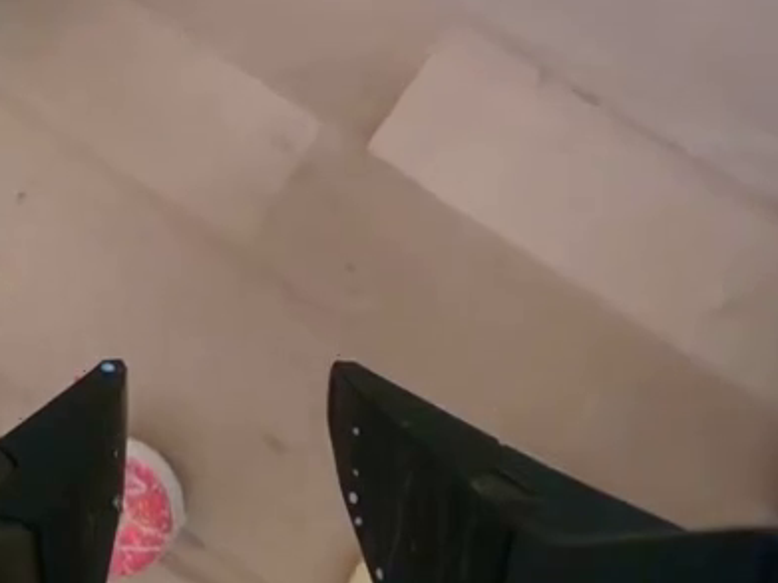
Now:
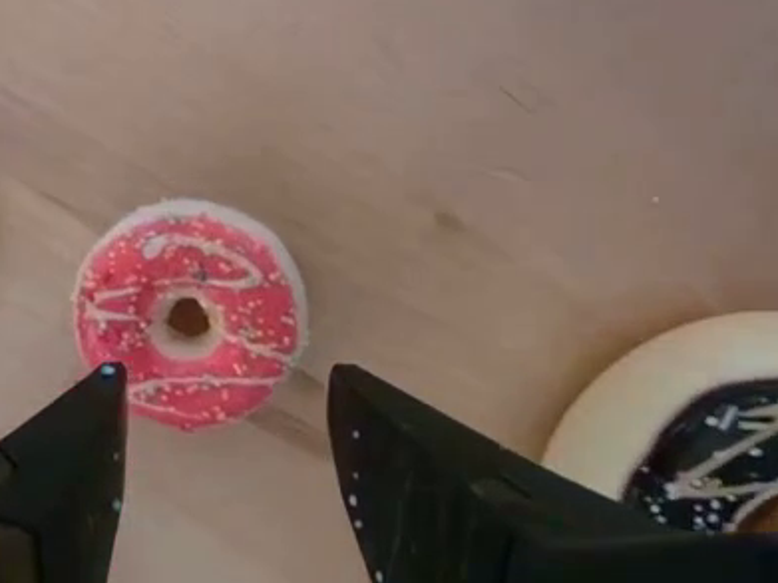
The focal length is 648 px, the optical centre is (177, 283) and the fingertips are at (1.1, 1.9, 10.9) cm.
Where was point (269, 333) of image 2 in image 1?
[153, 521]
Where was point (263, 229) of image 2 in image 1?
[153, 454]
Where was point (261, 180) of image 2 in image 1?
[157, 413]
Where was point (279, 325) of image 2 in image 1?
[159, 516]
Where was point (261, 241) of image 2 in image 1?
[147, 465]
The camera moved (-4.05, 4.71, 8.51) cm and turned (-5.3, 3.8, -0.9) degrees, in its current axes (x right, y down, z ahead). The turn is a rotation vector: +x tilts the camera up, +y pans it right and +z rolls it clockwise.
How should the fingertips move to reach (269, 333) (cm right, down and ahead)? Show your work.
In image 1: (153, 521)
Lens distortion: small
With the camera's turn undone = (153, 521) rotated by (5.3, -3.8, 0.9) degrees = (108, 455)
Shift in x = 108 - 269 = -161 px
Pixels from centre = 108 - 177 = -69 px
Depth = (focal length * move right - pixels from centre * move ahead) / shift = (648 * (-4.05) - (-69) * 8.51) / (-161) = (-2624.4 - (-587.19)) / (-161) = -2037.21 / (-161) = 12.7 cm
Right of the camera = (x - centre x) * depth / focal length = (269 - 177) * 12.7 / 648 = 1.8 cm
Down from the camera = (y - centre y) * depth / focal length = (333 - 283) * 12.7 / 648 = 1.0 cm
Offset = (right, down, depth) - fingertips = (1.8, 1.0, 12.7) - (1.1, 1.9, 10.9) = (0.7, -0.9, 1.8) cm
Would closing now pinch that exact spot? no
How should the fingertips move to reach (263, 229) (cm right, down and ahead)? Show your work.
In image 1: (153, 454)
Lens distortion: small
With the camera's turn undone = (153, 454) rotated by (5.3, -3.8, 0.9) degrees = (108, 391)
Shift in y = 391 - 229 = 162 px
Pixels from centre = 391 - 283 = 108 px
Depth = (focal length * move down - pixels from centre * move ahead) / shift = (648 * 4.71 - 108 * 8.51) / 162 = (3052.08 - 919.08) / 162 = 2133 / 162 = 13.2 cm
Right of the camera = (x - centre x) * depth / focal length = (263 - 177) * 13.2 / 648 = 1.8 cm
Down from the camera = (y - centre y) * depth / focal length = (229 - 283) * 13.2 / 648 = -1.1 cm
Offset = (right, down, depth) - fingertips = (1.8, -1.1, 13.2) - (1.1, 1.9, 10.9) = (0.7, -3.0, 2.3) cm
Would closing now pinch that exact spot? no
